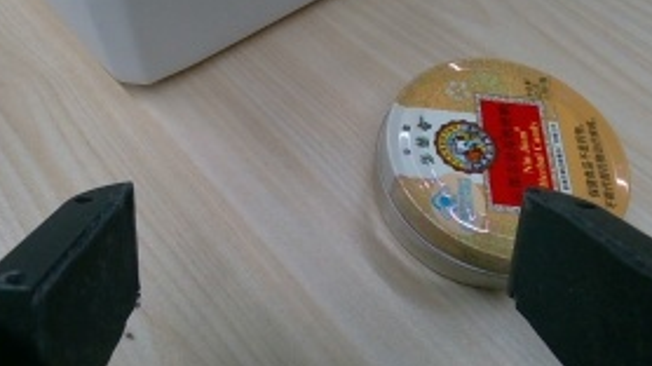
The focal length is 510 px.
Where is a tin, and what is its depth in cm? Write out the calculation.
Position in the image: (498, 167)
Opposite edges: (387, 224), (590, 103)
Span in pixels = √((590 − 387)² + (224 − 103)²) = 236 px
Actual span ≈ 7.3 cm
Distance from the camera = focal length × actual span / span in pixels = 510 × 7.3 / 236 = 15.8 cm
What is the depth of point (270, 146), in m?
0.174
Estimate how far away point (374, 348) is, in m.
0.142
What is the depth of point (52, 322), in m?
0.065
